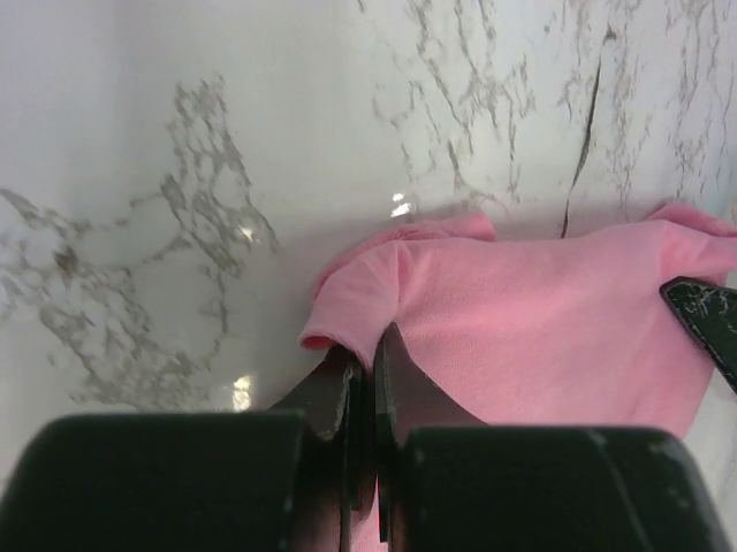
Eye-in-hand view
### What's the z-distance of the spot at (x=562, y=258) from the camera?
about 181 millimetres

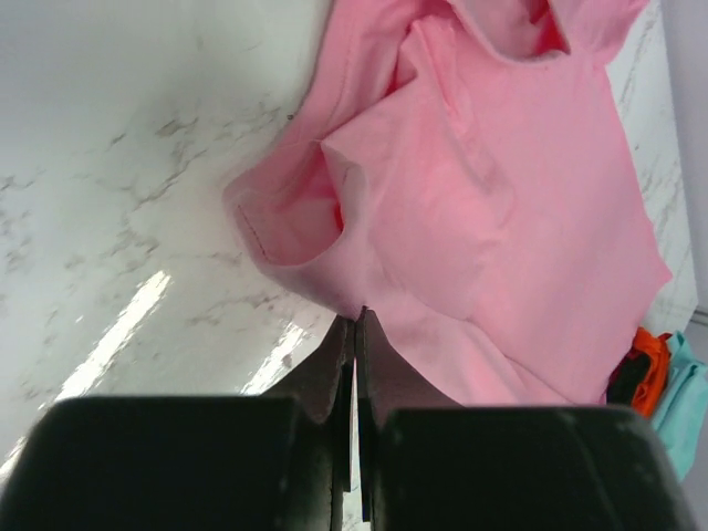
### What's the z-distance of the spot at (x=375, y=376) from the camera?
about 89 millimetres

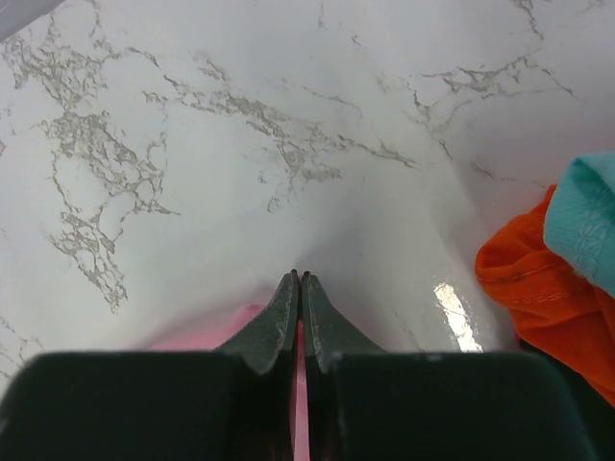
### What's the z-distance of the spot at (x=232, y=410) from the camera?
about 36 millimetres

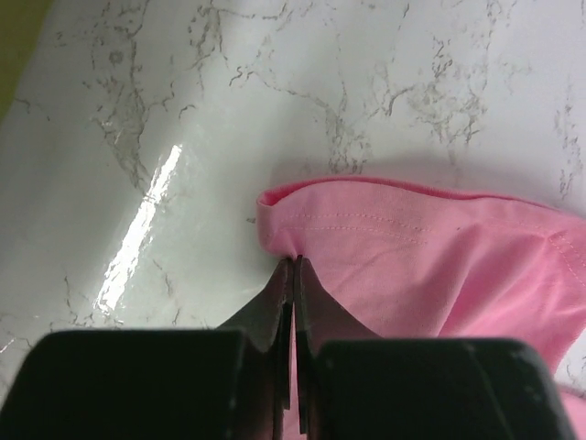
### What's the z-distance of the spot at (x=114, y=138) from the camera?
about 129 millimetres

